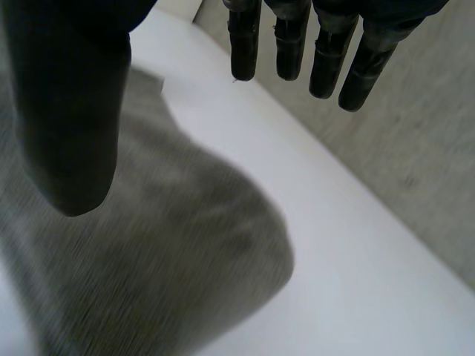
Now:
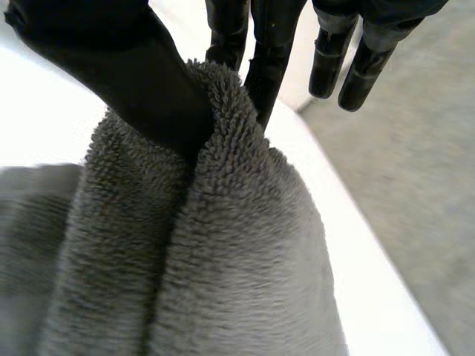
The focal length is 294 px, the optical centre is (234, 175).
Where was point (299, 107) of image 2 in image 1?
[193, 17]
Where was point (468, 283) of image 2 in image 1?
[366, 124]
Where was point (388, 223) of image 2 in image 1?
[298, 99]
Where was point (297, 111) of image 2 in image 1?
[193, 21]
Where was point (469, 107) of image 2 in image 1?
out of view
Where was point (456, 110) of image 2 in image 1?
out of view
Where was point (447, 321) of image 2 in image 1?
[357, 160]
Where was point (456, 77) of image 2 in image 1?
out of view
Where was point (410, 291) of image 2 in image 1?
[327, 148]
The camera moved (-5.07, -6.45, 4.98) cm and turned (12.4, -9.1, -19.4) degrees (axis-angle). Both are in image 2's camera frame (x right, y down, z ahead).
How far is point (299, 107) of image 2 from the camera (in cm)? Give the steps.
Match in image 1: (193, 17)
Lens distortion: small
Without the rotation = (193, 17) rotated by (-12.4, 9.1, 19.4) degrees = (281, 94)
Shift in x = 281 − 299 = -18 px
Pixels from centre = 281 − 234 = 47 px
Depth = (focal length × move right − pixels from centre × move ahead) ÷ shift = (294 × (-5.07) − 47 × 4.98) ÷ (-18) = (-1490.58 − 234.06) ÷ (-18) = -1724.64 ÷ (-18) = 95.8 cm
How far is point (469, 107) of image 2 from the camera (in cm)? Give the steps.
Match in image 1: out of view, so can't triangulate
Depth by eye ≈ 63.2 cm
